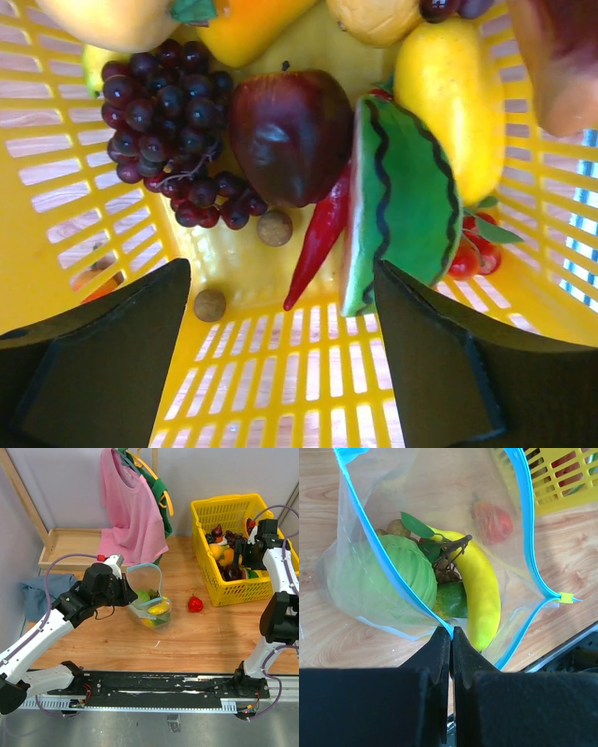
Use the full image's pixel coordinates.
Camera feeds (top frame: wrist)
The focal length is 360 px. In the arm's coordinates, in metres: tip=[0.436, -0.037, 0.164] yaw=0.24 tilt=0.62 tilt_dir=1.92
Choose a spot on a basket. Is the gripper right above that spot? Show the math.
Basket: pixel (308, 372)
Where the gripper would land: (300, 204)
Gap right in the image ≈ 0.011 m
Gap up in the image ≈ -0.094 m
Image right, in the arm's axes = (cos(yaw), sin(yaw)) = (cos(0.24), sin(0.24)) = (0.971, 0.238)
Image up, in the arm's axes = (-sin(yaw), cos(yaw)) = (-0.238, 0.971)
Move = gap right * image right + gap up * image up = 0.011 * (0.971, 0.238) + (-0.094) * (-0.238, 0.971) = (0.033, -0.089) m
Target = tip + move = (0.436, -0.037) + (0.033, -0.089) = (0.469, -0.126) m
Length of the move = sqrt(0.033^2 + (-0.089)^2) = 0.095 m
Lined up (within 0.02 m)? 0.095 >= 0.02, so no
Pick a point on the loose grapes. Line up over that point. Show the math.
Loose grapes: pixel (173, 112)
Where the gripper would land: (300, 204)
Gap right in the image ≈ -0.071 m
Gap up in the image ≈ 0.065 m
Image right, in the arm's axes = (cos(yaw), sin(yaw)) = (cos(0.24), sin(0.24)) = (0.971, 0.238)
Image up, in the arm's axes = (-sin(yaw), cos(yaw)) = (-0.238, 0.971)
Move = gap right * image right + gap up * image up = -0.071 * (0.971, 0.238) + 0.065 * (-0.238, 0.971) = (-0.084, 0.046) m
Target = tip + move = (0.436, -0.037) + (-0.084, 0.046) = (0.352, 0.009) m
Length of the move = sqrt((-0.084)^2 + 0.046^2) = 0.096 m
Lined up to begin with (within 0.02 m)? 0.096 >= 0.02, so no
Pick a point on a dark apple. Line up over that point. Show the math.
Dark apple: pixel (291, 135)
Where the gripper would land: (300, 204)
Gap right in the image ≈ -0.001 m
Gap up in the image ≈ 0.052 m
Image right, in the arm's axes = (cos(yaw), sin(yaw)) = (cos(0.24), sin(0.24)) = (0.971, 0.238)
Image up, in the arm's axes = (-sin(yaw), cos(yaw)) = (-0.238, 0.971)
Move = gap right * image right + gap up * image up = -0.001 * (0.971, 0.238) + 0.052 * (-0.238, 0.971) = (-0.013, 0.050) m
Target = tip + move = (0.436, -0.037) + (-0.013, 0.050) = (0.423, 0.013) m
Length of the move = sqrt((-0.013)^2 + 0.050^2) = 0.052 m
Lined up to begin with (within 0.02 m)? 0.052 >= 0.02, so no
